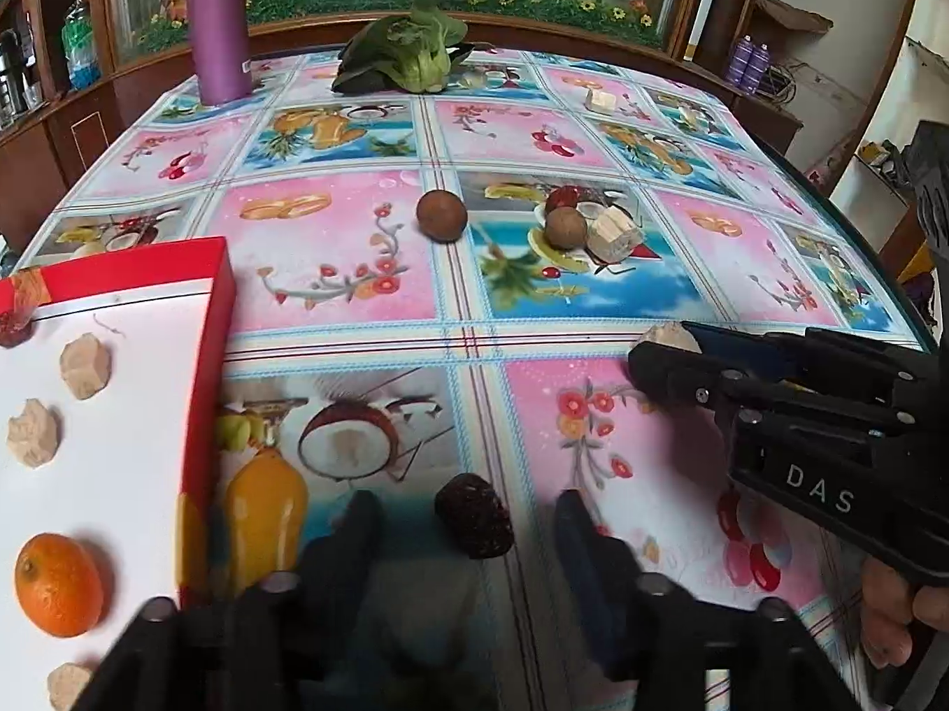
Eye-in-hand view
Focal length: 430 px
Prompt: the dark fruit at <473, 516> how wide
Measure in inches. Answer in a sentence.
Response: To fit around the dark fruit at <473, 516>, the fingers should spread 0.8 in.

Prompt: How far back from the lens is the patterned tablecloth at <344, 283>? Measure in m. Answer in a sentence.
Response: The patterned tablecloth at <344, 283> has a depth from the camera of 0.181 m.

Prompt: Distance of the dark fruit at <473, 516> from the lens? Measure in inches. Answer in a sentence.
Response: Along the camera's viewing axis, the dark fruit at <473, 516> is 4.8 in out.

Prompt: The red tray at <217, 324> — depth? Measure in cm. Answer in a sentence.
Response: In camera coordinates, the red tray at <217, 324> has a depth of 14.1 cm.

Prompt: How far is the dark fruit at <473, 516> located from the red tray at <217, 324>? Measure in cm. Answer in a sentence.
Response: In the real scene, the dark fruit at <473, 516> and the red tray at <217, 324> are separated by 11.5 cm, point to point.

